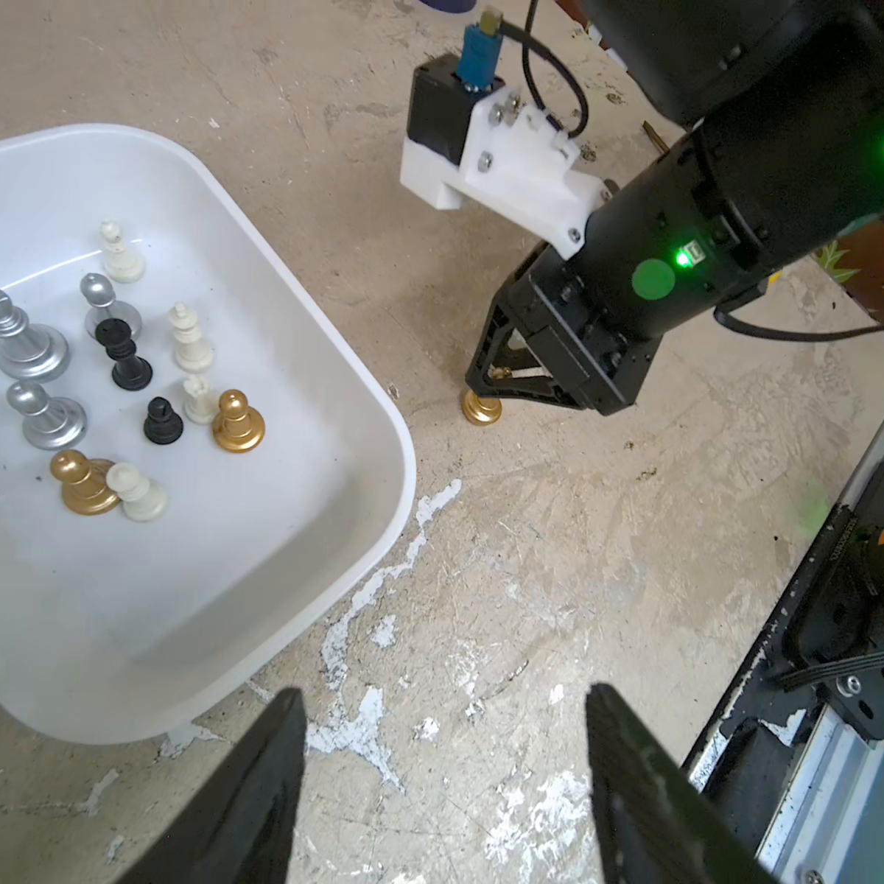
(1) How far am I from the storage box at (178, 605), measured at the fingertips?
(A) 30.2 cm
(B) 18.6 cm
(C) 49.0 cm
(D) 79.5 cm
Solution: (B)
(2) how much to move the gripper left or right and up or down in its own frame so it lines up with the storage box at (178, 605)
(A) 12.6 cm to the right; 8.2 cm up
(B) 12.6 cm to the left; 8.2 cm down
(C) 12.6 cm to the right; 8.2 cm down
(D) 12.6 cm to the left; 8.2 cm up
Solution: (B)
